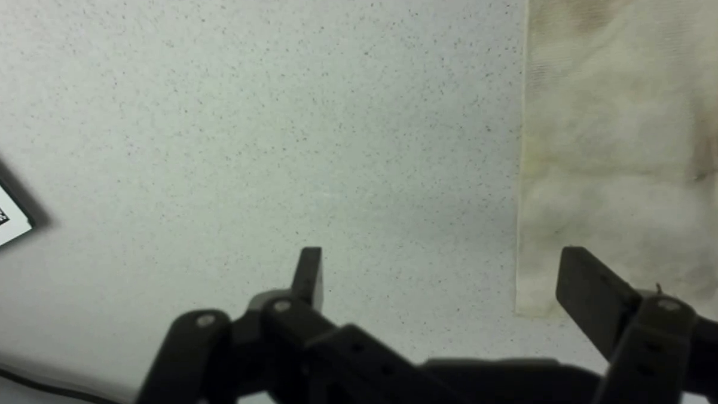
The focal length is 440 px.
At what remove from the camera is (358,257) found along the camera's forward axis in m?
0.397

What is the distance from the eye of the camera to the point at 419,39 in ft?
0.956

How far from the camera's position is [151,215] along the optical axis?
0.432 metres

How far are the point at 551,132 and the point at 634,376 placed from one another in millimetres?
246

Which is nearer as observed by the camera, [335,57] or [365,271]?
[335,57]

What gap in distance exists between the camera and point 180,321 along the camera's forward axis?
4.26 inches

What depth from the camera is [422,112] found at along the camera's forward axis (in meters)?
0.316

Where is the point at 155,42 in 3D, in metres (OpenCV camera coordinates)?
(-0.158, -0.124, 0.338)

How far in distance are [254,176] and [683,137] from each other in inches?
12.31

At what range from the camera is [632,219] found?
318 mm

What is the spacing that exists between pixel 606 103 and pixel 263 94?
0.239 meters

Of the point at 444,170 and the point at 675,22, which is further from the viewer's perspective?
the point at 444,170

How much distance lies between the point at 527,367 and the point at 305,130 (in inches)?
10.95

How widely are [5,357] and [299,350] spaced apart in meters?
0.790

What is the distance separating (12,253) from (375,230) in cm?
45.0

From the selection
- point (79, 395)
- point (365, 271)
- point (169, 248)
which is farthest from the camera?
point (79, 395)

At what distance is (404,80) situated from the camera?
12.12 inches

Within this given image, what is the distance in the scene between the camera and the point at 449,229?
0.360 metres

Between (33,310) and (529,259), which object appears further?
(33,310)

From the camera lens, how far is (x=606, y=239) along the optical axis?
0.331 metres

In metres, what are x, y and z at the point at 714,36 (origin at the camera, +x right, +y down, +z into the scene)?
(0.200, -0.093, 0.251)

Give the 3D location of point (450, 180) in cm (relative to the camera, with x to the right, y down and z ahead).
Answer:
(7.0, -1.7, 33.8)

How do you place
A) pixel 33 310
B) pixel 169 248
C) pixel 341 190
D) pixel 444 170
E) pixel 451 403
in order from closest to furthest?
pixel 451 403
pixel 444 170
pixel 341 190
pixel 169 248
pixel 33 310
